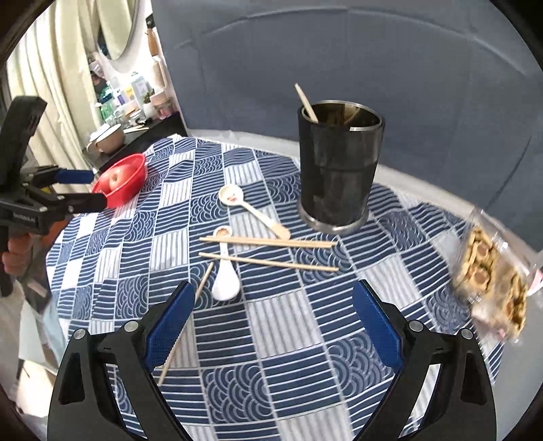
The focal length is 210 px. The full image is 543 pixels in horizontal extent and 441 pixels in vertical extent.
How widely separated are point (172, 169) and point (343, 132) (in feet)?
1.392

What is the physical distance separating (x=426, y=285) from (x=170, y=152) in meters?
0.664

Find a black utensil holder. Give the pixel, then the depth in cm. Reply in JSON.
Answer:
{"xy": [339, 170], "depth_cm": 21.7}

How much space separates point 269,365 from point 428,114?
43.2cm

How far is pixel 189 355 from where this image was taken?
0.666 feet

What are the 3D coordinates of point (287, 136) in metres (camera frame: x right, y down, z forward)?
(0.040, -0.212, 0.465)

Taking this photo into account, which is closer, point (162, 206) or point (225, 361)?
point (225, 361)

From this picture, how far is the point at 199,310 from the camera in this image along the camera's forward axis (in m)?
0.242

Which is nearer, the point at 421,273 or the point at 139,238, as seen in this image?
the point at 421,273

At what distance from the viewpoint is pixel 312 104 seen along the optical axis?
237 millimetres

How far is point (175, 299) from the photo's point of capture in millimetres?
89

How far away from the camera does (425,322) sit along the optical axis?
18.8 cm

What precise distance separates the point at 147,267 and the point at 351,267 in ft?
1.004

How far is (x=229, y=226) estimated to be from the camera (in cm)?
32.3

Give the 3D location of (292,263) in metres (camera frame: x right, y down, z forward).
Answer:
(0.028, 0.050, 0.270)

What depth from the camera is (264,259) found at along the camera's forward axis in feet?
0.921

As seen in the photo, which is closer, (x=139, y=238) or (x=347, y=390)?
(x=347, y=390)

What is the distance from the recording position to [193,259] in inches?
11.54
